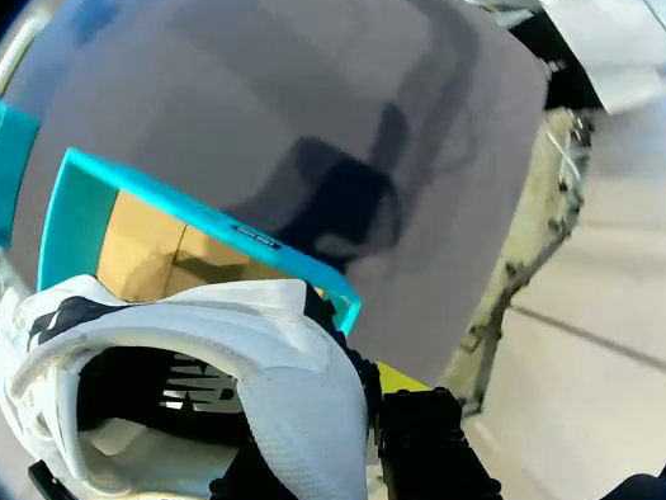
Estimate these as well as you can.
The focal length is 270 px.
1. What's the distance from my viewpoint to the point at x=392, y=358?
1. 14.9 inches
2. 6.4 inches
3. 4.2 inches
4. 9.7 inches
1
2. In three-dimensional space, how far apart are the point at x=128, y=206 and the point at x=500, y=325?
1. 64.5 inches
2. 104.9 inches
1
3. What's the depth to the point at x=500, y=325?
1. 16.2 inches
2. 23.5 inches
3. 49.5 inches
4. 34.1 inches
3
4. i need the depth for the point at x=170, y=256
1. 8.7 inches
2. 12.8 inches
2
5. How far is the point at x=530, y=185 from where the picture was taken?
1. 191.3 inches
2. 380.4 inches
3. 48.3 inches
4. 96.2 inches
3
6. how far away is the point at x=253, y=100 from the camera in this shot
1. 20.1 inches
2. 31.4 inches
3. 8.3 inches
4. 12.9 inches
4
